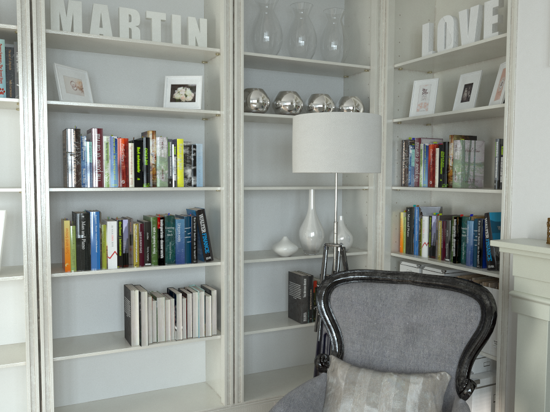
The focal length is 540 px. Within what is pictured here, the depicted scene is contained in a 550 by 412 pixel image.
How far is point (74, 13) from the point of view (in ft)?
8.82

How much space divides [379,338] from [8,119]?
211 cm

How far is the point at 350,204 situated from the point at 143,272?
1.40 meters

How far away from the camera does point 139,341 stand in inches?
111

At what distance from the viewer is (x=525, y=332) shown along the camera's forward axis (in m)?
2.25

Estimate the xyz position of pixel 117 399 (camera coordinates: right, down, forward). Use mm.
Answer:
(-882, 1085, 3052)

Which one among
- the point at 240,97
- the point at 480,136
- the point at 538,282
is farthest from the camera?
the point at 480,136

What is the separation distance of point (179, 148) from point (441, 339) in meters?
1.60

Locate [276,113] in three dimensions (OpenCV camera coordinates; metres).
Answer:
(0.01, -0.54, 3.15)

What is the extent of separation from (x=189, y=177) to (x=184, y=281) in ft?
2.23

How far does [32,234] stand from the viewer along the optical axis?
8.21 feet

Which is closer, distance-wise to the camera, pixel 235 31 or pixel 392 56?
pixel 235 31

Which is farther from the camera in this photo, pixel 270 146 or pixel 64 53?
pixel 270 146

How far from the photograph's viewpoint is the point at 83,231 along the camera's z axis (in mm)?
2673

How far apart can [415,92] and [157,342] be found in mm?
2050

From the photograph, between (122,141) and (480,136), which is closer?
(122,141)

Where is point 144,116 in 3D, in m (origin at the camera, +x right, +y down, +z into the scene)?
(-0.74, -0.50, 3.08)

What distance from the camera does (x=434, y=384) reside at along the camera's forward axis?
7.02 feet

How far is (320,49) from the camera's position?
3.41m

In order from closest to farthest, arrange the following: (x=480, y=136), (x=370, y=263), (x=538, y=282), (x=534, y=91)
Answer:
(x=538, y=282)
(x=534, y=91)
(x=480, y=136)
(x=370, y=263)

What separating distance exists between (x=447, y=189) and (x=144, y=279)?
1.76m

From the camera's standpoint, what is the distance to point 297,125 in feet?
8.35

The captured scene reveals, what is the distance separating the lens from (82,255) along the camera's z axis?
2676 millimetres
